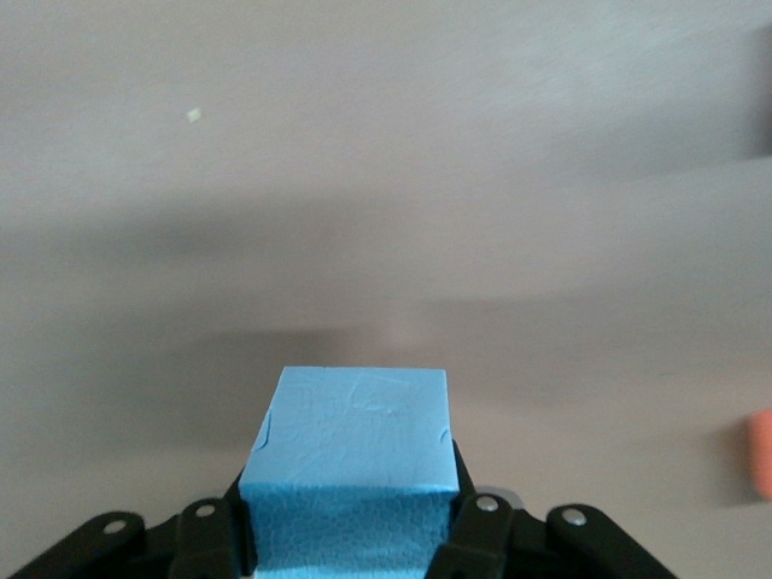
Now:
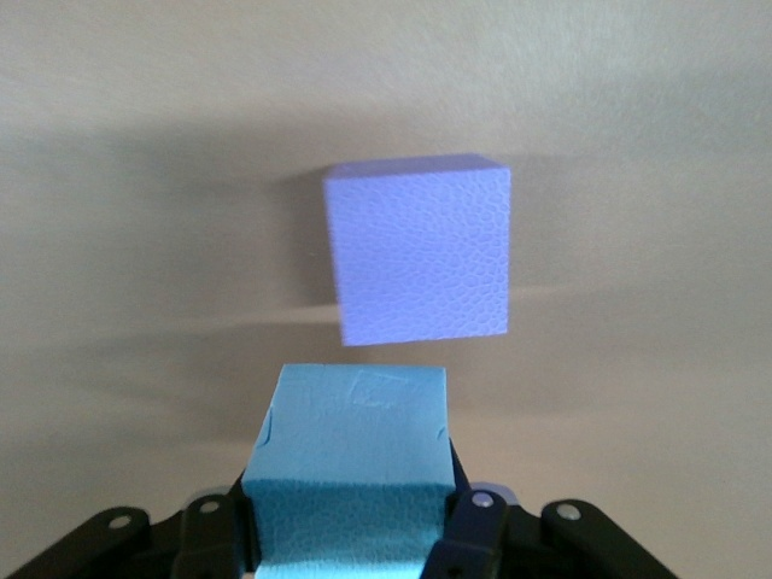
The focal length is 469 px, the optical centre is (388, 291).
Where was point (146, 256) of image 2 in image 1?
[626, 116]
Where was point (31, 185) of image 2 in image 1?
[541, 53]
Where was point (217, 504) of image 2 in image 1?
on the gripper
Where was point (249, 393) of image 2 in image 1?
[687, 253]
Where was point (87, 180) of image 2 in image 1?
[591, 44]
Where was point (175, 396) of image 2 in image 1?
[618, 260]
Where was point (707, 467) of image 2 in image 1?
out of view
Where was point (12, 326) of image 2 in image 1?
[489, 194]
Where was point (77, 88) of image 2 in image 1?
out of view
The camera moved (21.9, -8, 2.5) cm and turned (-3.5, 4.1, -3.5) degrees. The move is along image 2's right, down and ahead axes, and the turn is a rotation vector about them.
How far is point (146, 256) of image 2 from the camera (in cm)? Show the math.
Same point in image 1: (626, 116)
Lens distortion: small
Without the rotation = (626, 116) rotated by (3.5, -4.1, 3.5) degrees = (601, 103)
Shift in x = 601 - 146 = 455 px
Pixels from centre = 601 - 388 = 213 px
Depth = (focal length · move right - pixels from centre · move ahead) / shift = (469 · 21.9 - 213 · 2.5) / 455 = (10271.1 - 532.5) / 455 = 9738.6 / 455 = 21.4 cm
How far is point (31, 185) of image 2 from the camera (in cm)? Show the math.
Same point in image 1: (541, 53)
Lens distortion: small
Without the rotation = (541, 53) rotated by (3.5, -4.1, 3.5) degrees = (524, 31)
Shift in x = 524 - 31 = 493 px
Pixels from centre = 524 - 388 = 136 px
Depth = (focal length · move right - pixels from centre · move ahead) / shift = (469 · 21.9 - 136 · 2.5) / 493 = (10271.1 - 340) / 493 = 9931.1 / 493 = 20.1 cm
